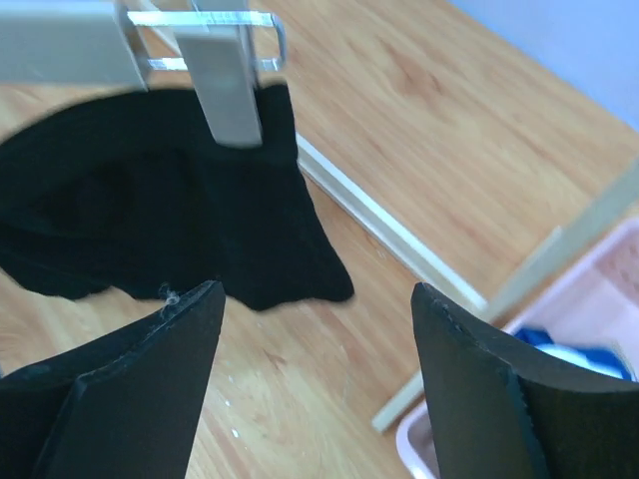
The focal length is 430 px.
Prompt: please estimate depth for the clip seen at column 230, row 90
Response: 15.4 centimetres

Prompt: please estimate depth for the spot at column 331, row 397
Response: 38.4 centimetres

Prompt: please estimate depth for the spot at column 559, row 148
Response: 49.2 centimetres

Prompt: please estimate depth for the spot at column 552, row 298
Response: 33.3 centimetres

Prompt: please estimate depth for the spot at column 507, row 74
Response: 54.4 centimetres

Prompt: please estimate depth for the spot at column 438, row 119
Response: 51.6 centimetres

